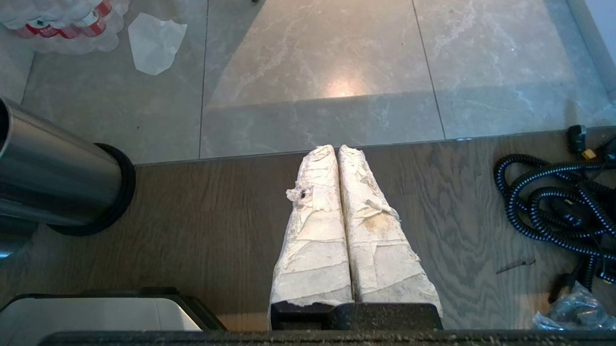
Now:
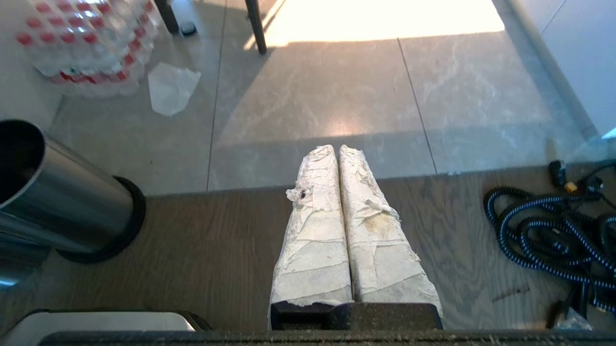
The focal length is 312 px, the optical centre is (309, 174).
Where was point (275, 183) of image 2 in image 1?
[272, 150]
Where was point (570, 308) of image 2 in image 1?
[575, 282]
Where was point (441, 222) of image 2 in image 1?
[447, 192]
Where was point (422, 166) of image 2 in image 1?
[430, 131]
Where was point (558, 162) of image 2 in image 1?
[578, 127]
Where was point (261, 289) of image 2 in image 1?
[258, 260]
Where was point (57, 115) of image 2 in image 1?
[31, 74]
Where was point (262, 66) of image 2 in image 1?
[255, 16]
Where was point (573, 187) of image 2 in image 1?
[592, 155]
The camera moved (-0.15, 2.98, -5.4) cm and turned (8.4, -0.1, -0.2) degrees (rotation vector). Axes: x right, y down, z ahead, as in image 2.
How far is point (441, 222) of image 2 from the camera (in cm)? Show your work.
Same point in image 1: (447, 192)
Lens distortion: small
With the camera's turn undone = (447, 192) rotated by (-8.4, 0.1, 0.2) degrees = (450, 239)
Parallax in y = 239 - 222 = 17 px
Pixels from centre = 239 - 174 = 65 px
Depth = (focal length * move down - pixels from centre * move ahead) / parallax = (312 * 2.98 - 65 * (-5.4)) / 17 = (929.76 - (-351)) / 17 = 1280.76 / 17 = 75.3 cm
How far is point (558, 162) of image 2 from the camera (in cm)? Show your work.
Same point in image 1: (578, 127)
Lens distortion: small
With the camera's turn undone = (578, 127) rotated by (-8.4, 0.1, 0.2) degrees = (576, 174)
Parallax in x = 576 - 558 = 18 px
Pixels from centre = 576 - 309 = 267 px
Depth = (focal length * move right - pixels from centre * move ahead) / parallax = (312 * (-0.15) - 267 * (-5.4)) / 18 = (-46.8 - (-1441.8)) / 18 = 1395 / 18 = 77.5 cm
